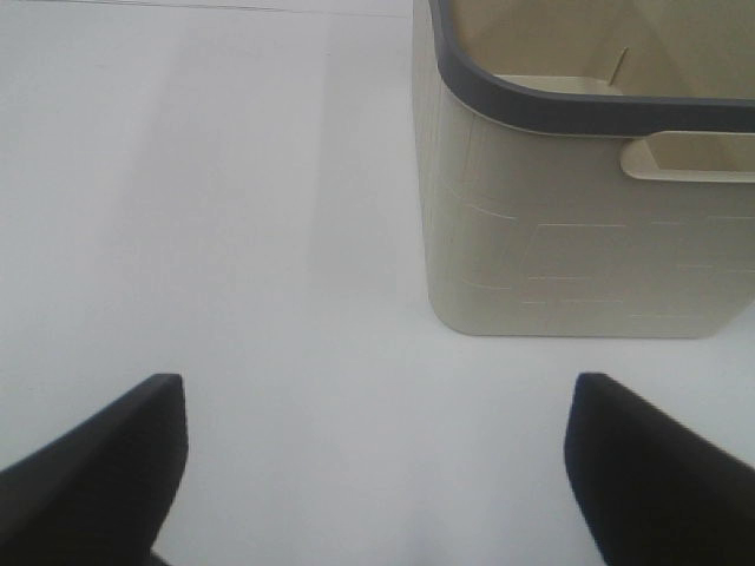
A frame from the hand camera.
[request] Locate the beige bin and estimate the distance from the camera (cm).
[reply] (566,248), 32.8 cm
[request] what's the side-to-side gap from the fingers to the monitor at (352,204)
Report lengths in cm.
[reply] monitor not visible
